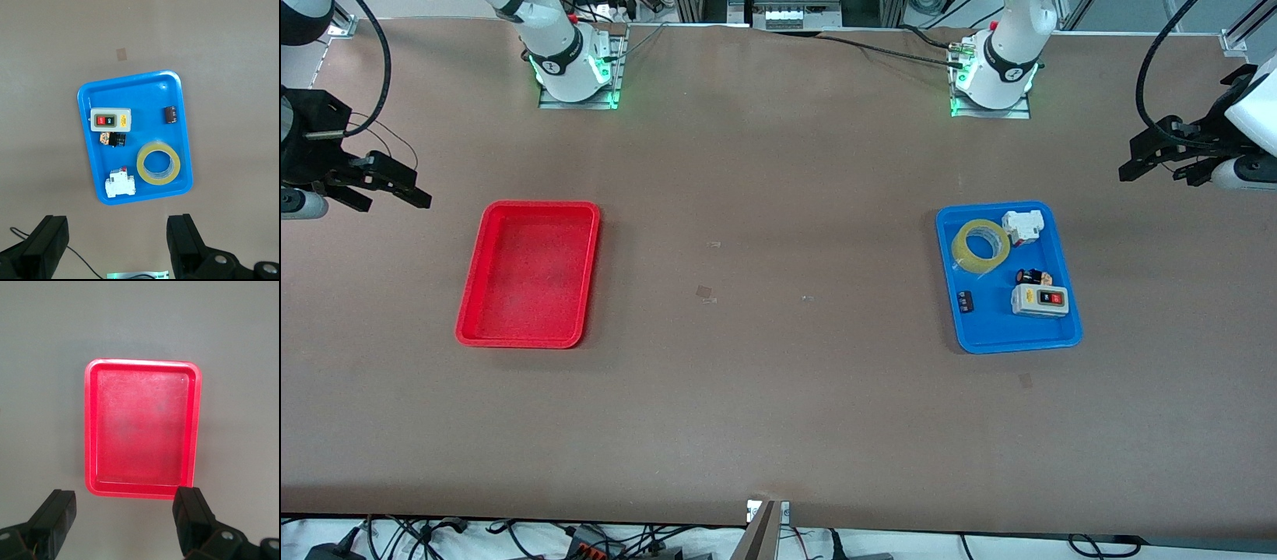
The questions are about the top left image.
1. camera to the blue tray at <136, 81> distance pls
~58.0 centimetres
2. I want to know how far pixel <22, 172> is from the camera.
~62.6 centimetres
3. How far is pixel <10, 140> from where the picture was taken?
~60.9 centimetres
